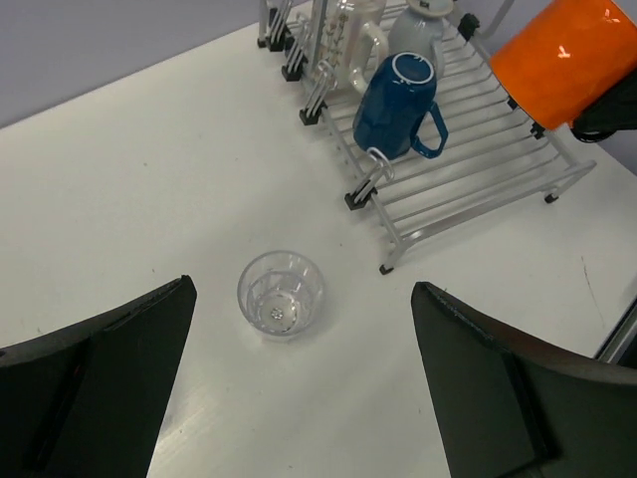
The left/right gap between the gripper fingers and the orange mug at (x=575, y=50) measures twenty centimetres right.
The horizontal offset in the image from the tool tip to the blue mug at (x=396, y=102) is nine centimetres right.
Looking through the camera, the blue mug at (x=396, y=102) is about forty-two centimetres away.
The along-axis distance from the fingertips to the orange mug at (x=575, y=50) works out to twenty-two centimetres.
